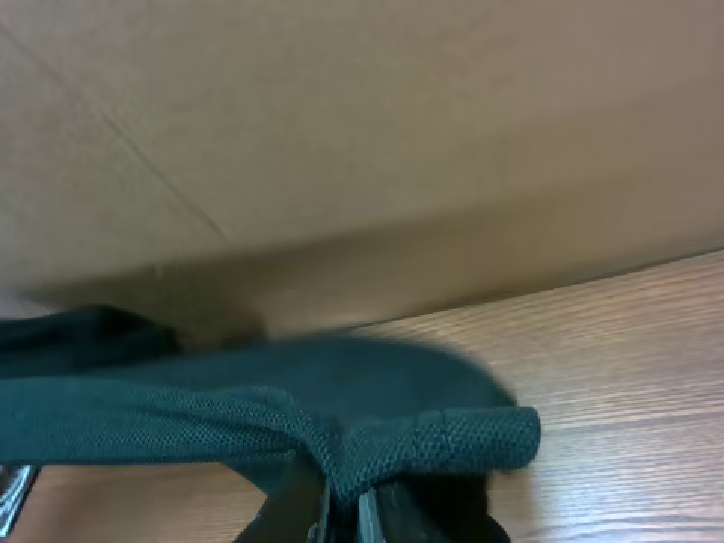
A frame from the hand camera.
Q: The spot at (640, 456) is how far from the camera?
A: 9.2 in B: 18.5 in C: 4.6 in D: 37.3 in
A: B
Q: Is the camera closer to the spot at (539, 77) than to the spot at (394, 233)?
A: No B: Yes
A: B
Q: The spot at (721, 386) closer than the spot at (38, 92)?
A: No B: Yes
A: A
Q: Given the spot at (646, 481) and the spot at (20, 288), return the one farther from the camera.
A: the spot at (646, 481) B: the spot at (20, 288)
A: B
Q: Now find how far the spot at (394, 233) is from the spot at (640, 456).
A: 12.4 in B: 5.8 in C: 1.3 in D: 2.7 in
A: A
Q: Please give distance of the spot at (20, 288) from the spot at (721, 386).
A: 29.1 in B: 13.7 in C: 3.1 in D: 6.5 in
A: A
